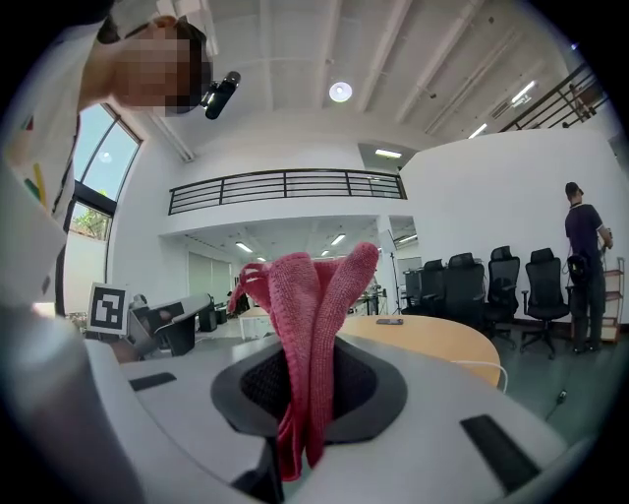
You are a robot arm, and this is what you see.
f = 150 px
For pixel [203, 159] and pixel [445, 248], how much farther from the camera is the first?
0.82 metres
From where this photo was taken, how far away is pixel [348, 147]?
3.72 metres
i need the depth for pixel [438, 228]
2.60 metres
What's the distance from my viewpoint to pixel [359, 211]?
3.26 metres
